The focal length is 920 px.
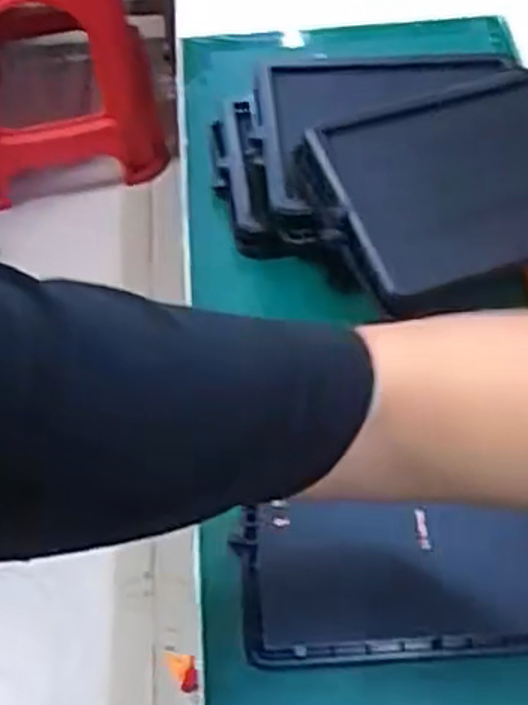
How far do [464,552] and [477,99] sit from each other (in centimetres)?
25.4

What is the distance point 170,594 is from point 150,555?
0.056 metres

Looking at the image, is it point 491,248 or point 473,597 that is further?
point 491,248

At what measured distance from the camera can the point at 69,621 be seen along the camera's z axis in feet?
3.924

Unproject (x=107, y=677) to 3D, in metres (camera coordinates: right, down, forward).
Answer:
(-0.194, 0.399, 1.163)

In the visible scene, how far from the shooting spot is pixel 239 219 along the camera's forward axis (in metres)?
0.554

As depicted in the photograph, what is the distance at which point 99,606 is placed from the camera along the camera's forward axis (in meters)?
1.201

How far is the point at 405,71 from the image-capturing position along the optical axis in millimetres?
557

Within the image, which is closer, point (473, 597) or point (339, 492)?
point (339, 492)

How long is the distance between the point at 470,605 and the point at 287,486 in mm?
162

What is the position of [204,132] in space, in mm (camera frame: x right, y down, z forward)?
(-40, -150, 613)

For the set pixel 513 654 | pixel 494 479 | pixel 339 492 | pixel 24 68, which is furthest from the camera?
pixel 24 68

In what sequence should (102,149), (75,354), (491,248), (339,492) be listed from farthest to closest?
(102,149) > (491,248) > (339,492) > (75,354)

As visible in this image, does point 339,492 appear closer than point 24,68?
Yes

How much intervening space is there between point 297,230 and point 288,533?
16.6cm

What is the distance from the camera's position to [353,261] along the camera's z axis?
491 millimetres

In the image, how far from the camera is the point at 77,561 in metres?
1.230

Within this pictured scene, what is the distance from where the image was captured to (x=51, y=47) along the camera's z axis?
1.809 m

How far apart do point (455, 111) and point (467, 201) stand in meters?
0.058

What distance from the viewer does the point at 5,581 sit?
3.995ft

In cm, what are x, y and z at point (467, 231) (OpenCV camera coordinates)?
(10.9, -6.5, 49.4)

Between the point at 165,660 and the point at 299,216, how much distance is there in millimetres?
808

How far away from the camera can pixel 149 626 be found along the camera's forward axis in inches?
46.51
